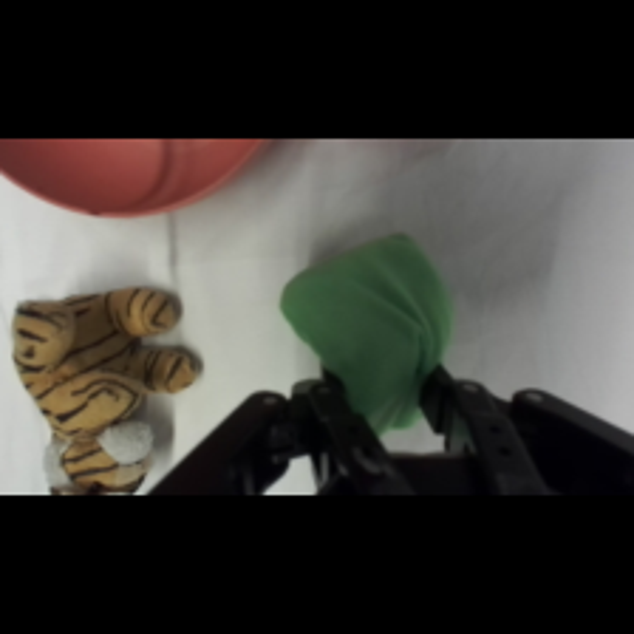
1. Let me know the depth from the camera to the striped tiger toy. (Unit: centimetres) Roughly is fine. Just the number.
18
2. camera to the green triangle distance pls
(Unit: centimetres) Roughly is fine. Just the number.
14
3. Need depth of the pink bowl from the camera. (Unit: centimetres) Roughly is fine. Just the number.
19
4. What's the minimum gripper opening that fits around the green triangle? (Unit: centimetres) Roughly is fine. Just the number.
6
